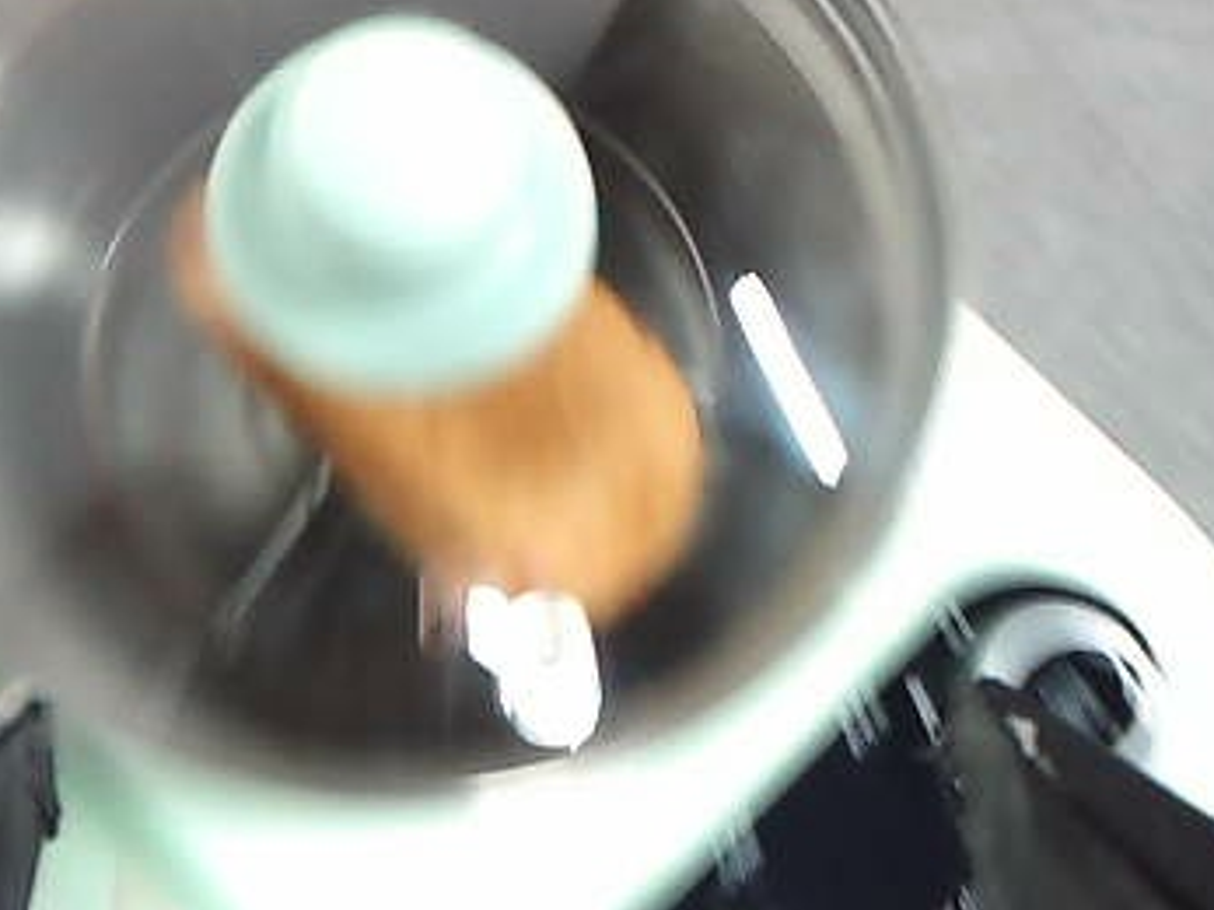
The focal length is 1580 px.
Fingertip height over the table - 23.0 centimetres
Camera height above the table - 35.7 centimetres
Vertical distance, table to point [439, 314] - 17.0 centimetres
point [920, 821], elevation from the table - 6.1 centimetres
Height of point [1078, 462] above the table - 5.8 centimetres
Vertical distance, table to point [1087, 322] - 0.0 centimetres
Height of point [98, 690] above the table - 13.9 centimetres
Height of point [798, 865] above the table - 6.1 centimetres
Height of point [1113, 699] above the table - 7.5 centimetres
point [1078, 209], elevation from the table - 0.0 centimetres
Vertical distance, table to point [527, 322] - 16.5 centimetres
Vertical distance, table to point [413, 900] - 6.1 centimetres
